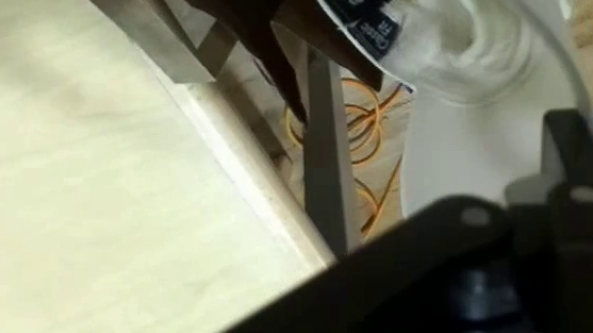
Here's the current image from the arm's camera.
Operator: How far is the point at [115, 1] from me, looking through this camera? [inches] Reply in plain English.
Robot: The distance from the camera to the point at [115, 1] is 19 in.
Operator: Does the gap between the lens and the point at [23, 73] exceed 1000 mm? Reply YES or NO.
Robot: NO
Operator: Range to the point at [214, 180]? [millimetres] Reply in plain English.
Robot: The point at [214, 180] appears at a camera distance of 656 mm.
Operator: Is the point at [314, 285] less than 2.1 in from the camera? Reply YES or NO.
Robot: NO
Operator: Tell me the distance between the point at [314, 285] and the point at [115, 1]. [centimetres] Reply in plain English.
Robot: Straight-line distance, the point at [314, 285] to the point at [115, 1]: 41 cm.
